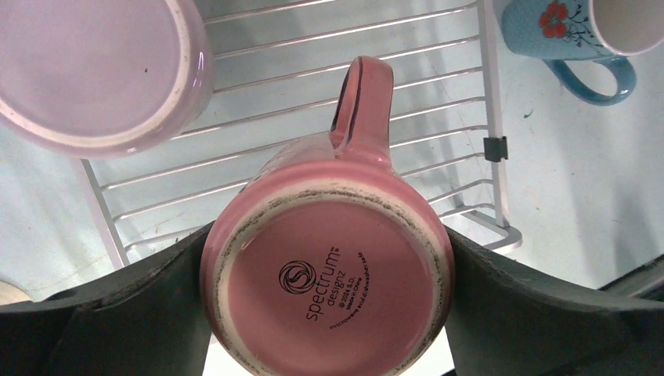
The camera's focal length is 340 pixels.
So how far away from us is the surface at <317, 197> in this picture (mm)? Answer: 98 millimetres
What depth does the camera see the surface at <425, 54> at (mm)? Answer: 307 millimetres
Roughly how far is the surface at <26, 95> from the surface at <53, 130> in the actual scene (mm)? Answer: 17 millimetres
